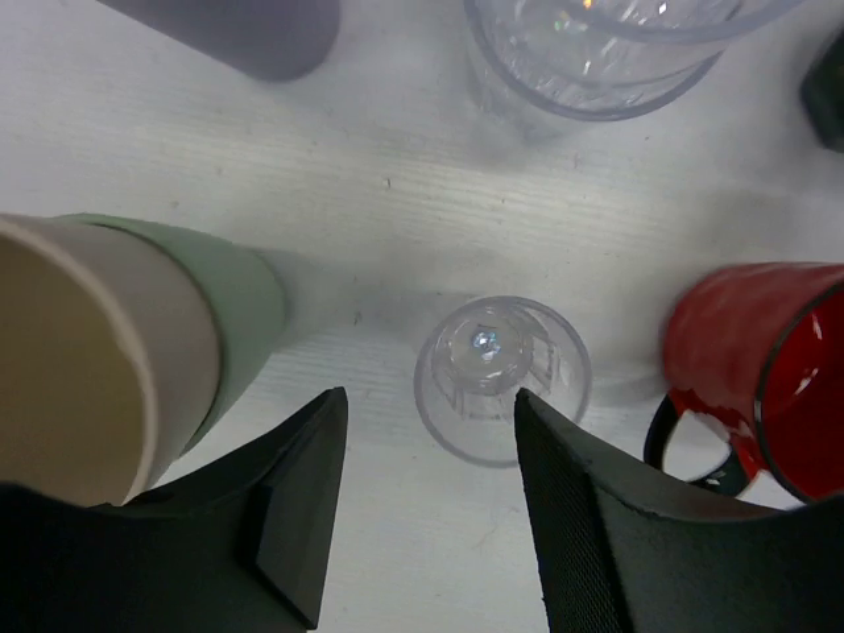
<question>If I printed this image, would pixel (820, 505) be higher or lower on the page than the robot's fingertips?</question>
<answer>In the image, pixel (820, 505) appears lower than the robot's fingertips.</answer>
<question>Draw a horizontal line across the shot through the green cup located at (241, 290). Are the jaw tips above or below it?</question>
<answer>In the shot, the jaw tips are below the green cup located at (241, 290).</answer>
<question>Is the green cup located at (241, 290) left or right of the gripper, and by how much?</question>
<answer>Roughly 6.3 centimeters to the left.</answer>
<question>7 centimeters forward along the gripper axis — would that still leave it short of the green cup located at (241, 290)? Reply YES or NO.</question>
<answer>NO</answer>
